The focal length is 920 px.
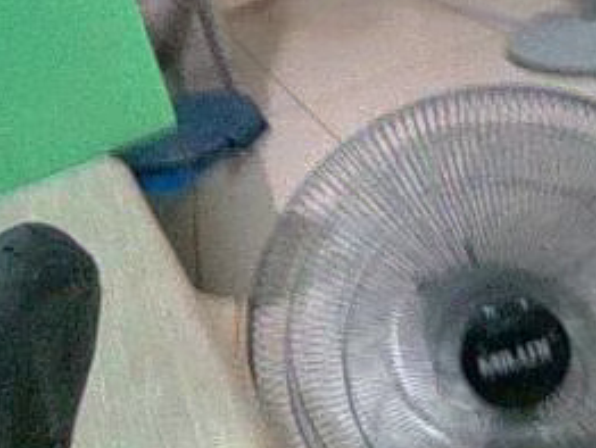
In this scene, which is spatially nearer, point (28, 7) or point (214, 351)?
point (214, 351)

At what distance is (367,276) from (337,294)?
3.2cm

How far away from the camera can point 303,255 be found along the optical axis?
83.8cm

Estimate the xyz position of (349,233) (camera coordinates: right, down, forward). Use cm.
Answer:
(4.8, 0.8, 84.2)

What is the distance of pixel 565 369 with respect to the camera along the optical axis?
2.492 feet

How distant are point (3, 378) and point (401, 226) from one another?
782 millimetres

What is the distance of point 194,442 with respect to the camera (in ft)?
0.849

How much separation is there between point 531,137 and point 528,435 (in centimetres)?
25.3

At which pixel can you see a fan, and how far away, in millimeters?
(501, 337), 752 millimeters

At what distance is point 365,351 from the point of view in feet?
2.695

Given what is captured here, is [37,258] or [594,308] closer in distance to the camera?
[37,258]

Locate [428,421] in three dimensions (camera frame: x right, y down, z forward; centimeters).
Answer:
(11.1, 16.7, 79.0)

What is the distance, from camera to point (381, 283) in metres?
0.845

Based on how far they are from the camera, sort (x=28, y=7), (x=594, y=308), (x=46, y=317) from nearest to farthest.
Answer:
(x=46, y=317)
(x=28, y=7)
(x=594, y=308)

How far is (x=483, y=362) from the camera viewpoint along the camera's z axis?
753 mm

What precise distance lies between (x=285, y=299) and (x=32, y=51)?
470 millimetres

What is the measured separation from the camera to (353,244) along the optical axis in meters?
0.844

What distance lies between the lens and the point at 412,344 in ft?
2.638
